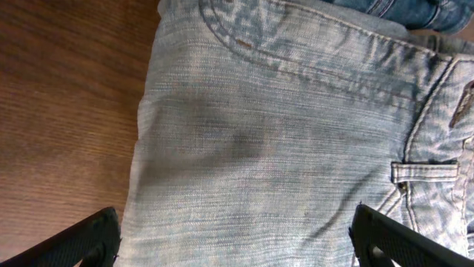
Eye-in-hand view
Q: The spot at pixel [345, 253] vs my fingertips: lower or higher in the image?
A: lower
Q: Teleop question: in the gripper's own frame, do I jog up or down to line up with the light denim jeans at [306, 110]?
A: up
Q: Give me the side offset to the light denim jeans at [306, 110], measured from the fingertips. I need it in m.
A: right: 0.039
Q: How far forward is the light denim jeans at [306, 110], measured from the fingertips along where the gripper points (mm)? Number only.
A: 53
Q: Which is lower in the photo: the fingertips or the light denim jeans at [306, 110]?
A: the fingertips
